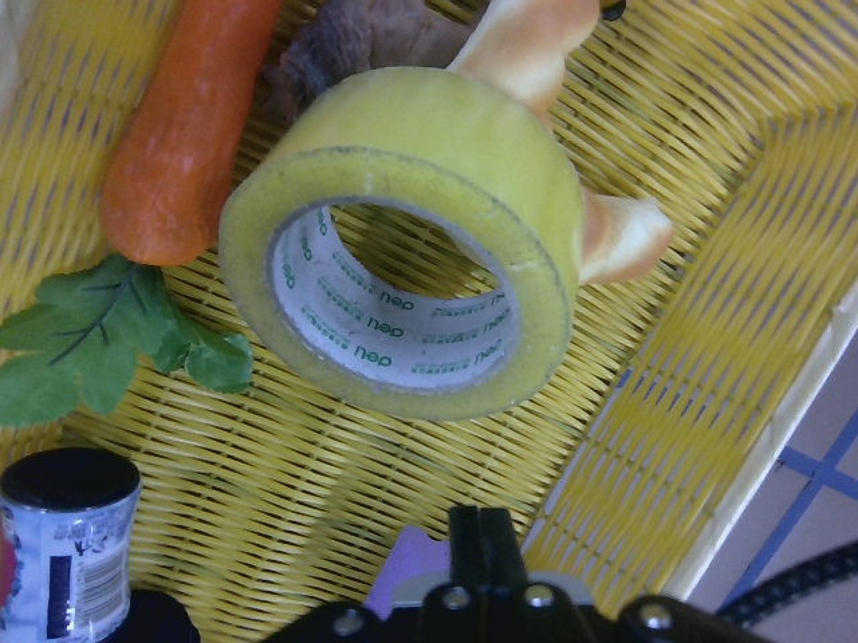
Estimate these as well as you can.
vertical gripper jog to the carrot seen at column 168, row 180 in wrist frame (mm) = up by 99
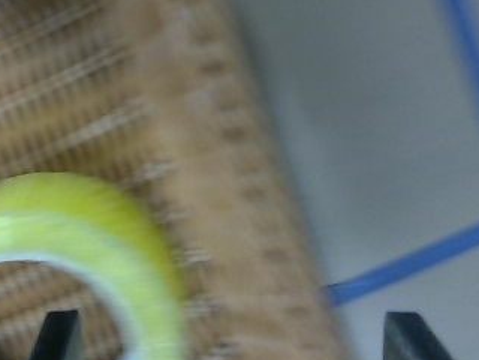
vertical gripper jog to the yellow tape roll seen at column 74, row 222 in wrist frame (mm) = up by 5
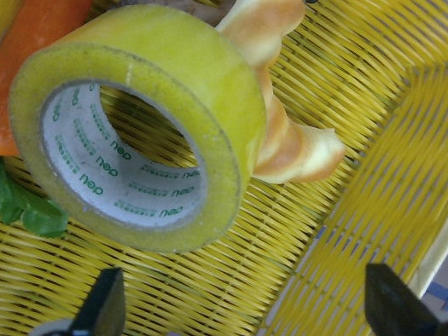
vertical gripper jog to the pale bread-like toy seen at column 299, row 153 in wrist frame (mm) = up by 38
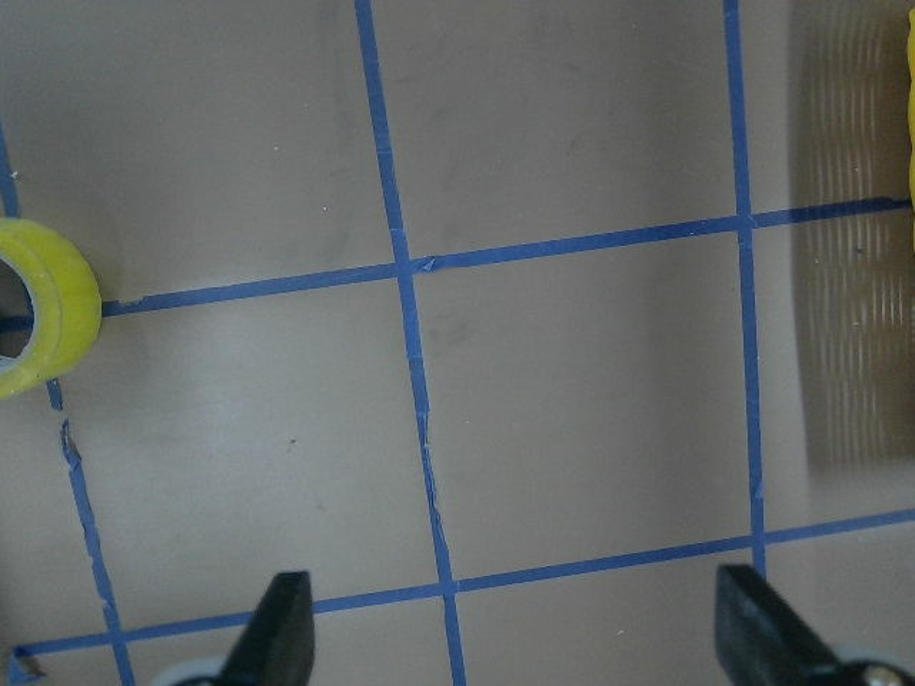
vertical gripper jog to the yellow tape roll seen at column 59, row 279 in wrist frame (mm) = up by 69
